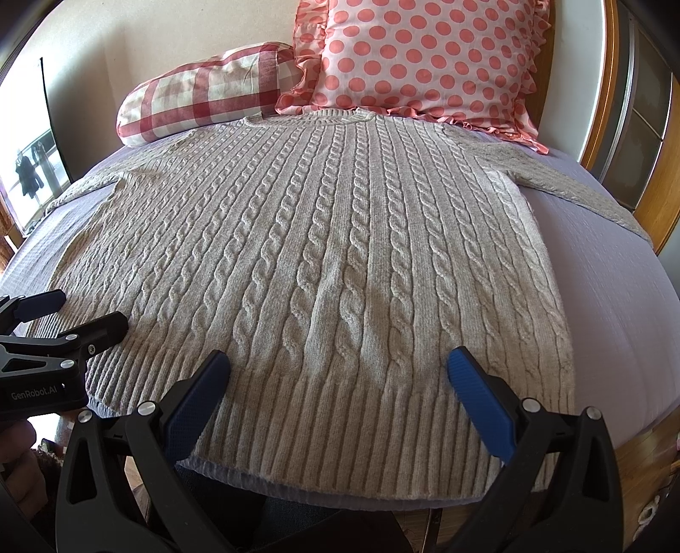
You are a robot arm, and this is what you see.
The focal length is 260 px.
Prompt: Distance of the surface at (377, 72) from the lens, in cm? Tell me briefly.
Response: The estimated depth of the surface at (377, 72) from the camera is 33.6 cm.

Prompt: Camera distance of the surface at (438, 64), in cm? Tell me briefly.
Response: The surface at (438, 64) lies at roughly 31.4 cm from the camera.

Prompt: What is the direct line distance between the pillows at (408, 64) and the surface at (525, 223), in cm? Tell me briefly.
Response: Between the pillows at (408, 64) and the surface at (525, 223), the distance is 34.9 cm.

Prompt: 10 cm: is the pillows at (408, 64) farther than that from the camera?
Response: yes

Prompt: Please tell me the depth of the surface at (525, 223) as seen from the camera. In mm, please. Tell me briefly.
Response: Looking through the camera, the surface at (525, 223) is about 172 mm away.

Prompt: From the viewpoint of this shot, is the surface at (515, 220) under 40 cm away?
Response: yes

